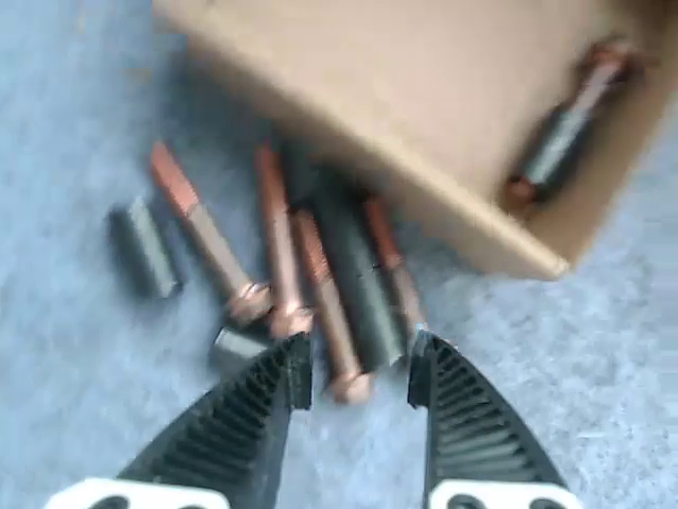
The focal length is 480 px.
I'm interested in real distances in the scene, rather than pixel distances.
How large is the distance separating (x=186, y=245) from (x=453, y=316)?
0.106 metres

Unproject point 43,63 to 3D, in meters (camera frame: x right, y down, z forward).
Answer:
(-0.115, -0.071, 0.178)

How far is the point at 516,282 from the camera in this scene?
0.629 ft

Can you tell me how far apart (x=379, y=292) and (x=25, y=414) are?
0.135 m

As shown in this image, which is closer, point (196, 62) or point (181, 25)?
point (181, 25)

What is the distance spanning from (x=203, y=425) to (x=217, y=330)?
0.093m

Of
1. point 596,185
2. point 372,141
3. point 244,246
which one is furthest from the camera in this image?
point 244,246

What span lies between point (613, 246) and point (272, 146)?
14.3cm

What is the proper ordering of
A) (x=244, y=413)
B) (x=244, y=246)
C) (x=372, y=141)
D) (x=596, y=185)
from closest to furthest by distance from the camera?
(x=244, y=413) < (x=372, y=141) < (x=596, y=185) < (x=244, y=246)

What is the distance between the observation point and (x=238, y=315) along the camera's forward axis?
172 mm

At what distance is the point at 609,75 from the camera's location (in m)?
0.184

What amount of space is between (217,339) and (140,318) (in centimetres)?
3.1

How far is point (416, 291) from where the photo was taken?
187mm

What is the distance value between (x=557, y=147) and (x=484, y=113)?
0.105 feet

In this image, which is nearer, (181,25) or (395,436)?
(181,25)

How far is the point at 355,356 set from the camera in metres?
0.173

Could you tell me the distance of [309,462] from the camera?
0.595 ft

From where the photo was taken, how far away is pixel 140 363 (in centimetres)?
17.6

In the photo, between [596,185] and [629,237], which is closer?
[596,185]

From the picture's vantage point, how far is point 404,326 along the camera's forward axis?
17.7 centimetres

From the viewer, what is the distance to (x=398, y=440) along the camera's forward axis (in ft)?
0.607

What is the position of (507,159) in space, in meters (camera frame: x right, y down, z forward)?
(0.063, -0.038, 0.192)

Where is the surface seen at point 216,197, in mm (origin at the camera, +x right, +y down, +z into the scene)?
(-51, -22, 181)
